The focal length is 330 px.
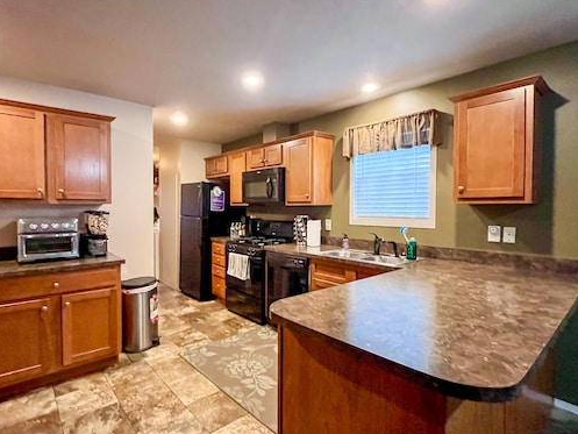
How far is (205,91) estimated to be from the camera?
128 inches

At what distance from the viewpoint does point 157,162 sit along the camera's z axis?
20.1ft

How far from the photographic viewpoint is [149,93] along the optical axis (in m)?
3.26

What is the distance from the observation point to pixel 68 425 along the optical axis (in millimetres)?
1930

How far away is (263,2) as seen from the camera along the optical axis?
191 cm

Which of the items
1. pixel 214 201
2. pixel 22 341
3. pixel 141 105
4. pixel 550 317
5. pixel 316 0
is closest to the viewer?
pixel 550 317

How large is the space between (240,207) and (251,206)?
0.27 metres

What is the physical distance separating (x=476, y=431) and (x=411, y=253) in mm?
2168

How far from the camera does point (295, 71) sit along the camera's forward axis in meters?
2.83

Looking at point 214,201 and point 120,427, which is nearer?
point 120,427

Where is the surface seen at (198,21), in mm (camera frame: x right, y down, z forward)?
(-567, -1203, 2067)

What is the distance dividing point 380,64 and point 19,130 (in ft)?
9.66

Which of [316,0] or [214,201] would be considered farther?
[214,201]

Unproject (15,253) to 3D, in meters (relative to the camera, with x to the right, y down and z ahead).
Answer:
(-2.42, 0.32, 2.76)

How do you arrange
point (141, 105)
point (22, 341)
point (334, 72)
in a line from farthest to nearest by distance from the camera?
point (141, 105)
point (334, 72)
point (22, 341)

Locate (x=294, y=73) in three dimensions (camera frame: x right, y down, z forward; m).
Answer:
(0.04, -1.22, 2.87)

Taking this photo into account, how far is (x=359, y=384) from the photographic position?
42.6 inches

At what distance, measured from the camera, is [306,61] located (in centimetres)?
264

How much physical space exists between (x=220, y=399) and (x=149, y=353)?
1095mm

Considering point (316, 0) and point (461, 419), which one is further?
point (316, 0)

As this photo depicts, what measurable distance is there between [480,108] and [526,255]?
114cm

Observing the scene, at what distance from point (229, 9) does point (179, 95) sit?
1586 millimetres

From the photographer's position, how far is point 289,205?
413 centimetres
